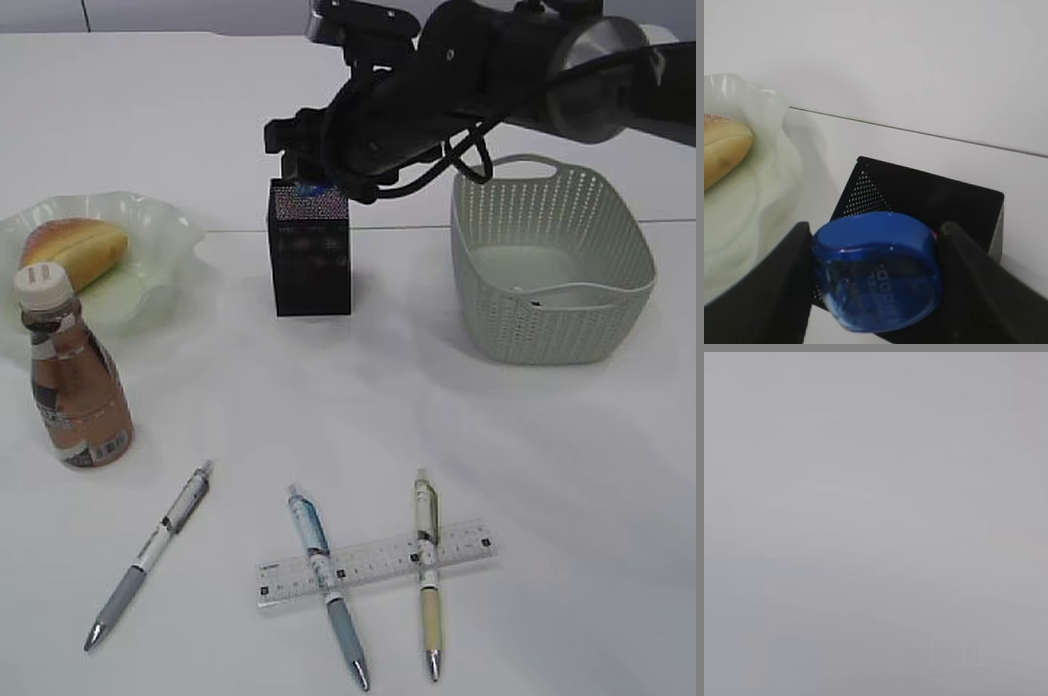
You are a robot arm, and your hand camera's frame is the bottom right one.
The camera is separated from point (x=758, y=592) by 28 centimetres.
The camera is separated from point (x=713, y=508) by 28 centimetres.
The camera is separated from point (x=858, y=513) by 28 centimetres.
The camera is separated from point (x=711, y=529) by 28 centimetres.
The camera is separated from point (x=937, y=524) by 28 centimetres.
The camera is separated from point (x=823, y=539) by 28 centimetres.
